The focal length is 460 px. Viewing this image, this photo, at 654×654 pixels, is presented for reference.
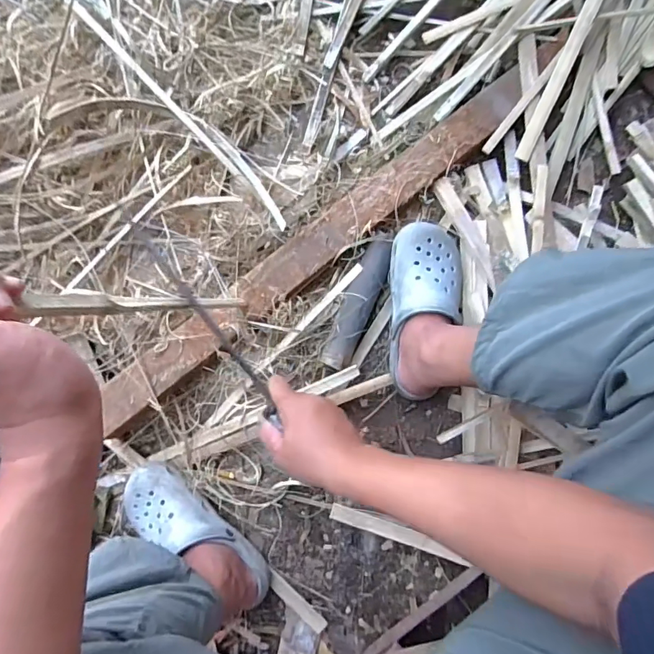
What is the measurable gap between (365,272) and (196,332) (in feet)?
0.92

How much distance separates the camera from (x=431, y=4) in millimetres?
793

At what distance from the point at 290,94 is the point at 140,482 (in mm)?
682

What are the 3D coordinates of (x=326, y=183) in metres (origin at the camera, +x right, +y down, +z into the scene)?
(-0.002, -0.239, 0.759)

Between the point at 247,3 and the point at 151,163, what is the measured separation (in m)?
0.36

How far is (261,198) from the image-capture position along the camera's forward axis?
2.397ft

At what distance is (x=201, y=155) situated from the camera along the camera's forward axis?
2.521ft

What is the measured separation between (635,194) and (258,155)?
1.996ft

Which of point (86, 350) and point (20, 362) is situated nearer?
point (20, 362)

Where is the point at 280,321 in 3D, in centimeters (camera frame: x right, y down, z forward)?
(-7.2, -0.8, 70.7)

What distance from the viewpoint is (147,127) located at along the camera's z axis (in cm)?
72.4

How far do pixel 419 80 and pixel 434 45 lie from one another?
0.09m

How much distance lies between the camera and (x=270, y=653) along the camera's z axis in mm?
710

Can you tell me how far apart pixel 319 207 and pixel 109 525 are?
63.3cm

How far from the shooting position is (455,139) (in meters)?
0.74

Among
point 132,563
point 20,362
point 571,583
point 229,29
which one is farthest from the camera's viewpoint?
point 229,29

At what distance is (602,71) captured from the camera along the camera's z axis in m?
0.77

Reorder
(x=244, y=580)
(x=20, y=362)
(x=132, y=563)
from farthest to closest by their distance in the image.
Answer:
(x=244, y=580) > (x=132, y=563) > (x=20, y=362)

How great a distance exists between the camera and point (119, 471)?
29.76 inches

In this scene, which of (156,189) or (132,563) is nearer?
(132,563)

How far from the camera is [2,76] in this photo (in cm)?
65.3

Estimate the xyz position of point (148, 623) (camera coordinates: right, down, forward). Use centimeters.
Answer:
(-16.8, 27.8, 42.7)

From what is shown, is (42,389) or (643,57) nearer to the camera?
(42,389)
